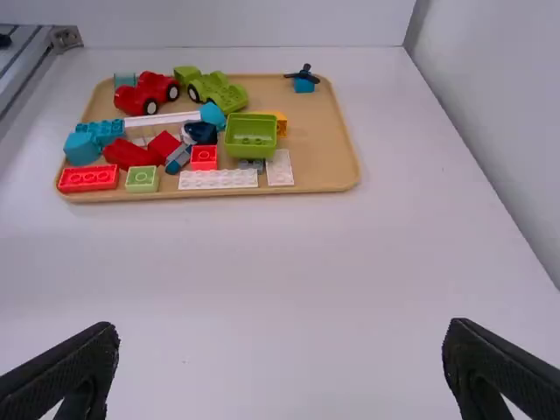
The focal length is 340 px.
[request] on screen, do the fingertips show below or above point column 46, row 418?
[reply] above
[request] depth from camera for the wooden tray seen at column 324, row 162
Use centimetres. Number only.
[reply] 46.6
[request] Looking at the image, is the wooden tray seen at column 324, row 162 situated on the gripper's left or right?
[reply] right
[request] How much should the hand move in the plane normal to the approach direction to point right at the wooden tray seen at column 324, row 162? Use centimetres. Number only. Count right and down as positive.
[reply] 5.6, 6.8
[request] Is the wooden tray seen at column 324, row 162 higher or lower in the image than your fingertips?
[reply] higher
